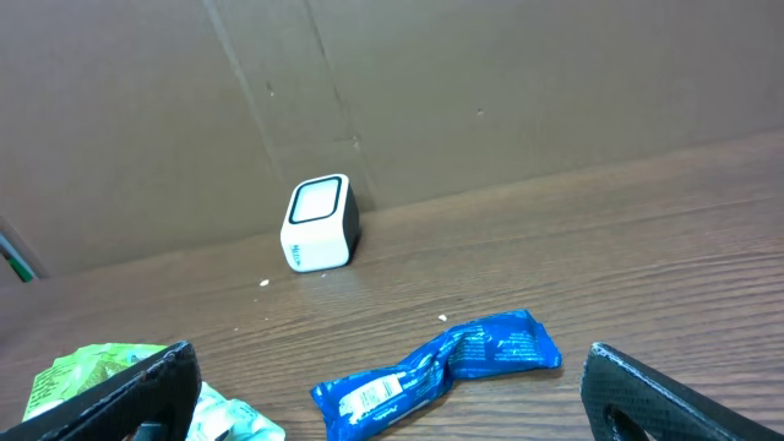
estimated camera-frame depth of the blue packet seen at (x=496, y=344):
11.8 inches.
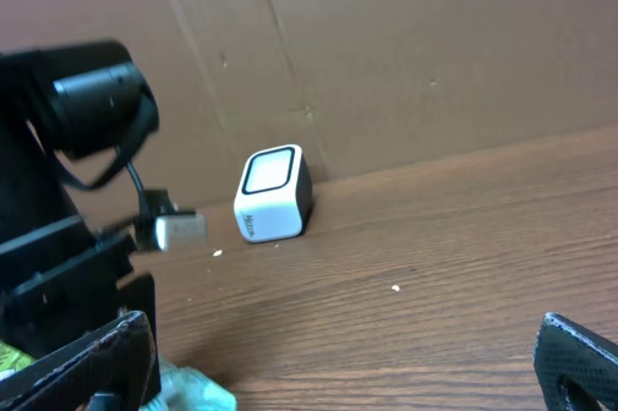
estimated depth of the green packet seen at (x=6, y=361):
14.6 inches.
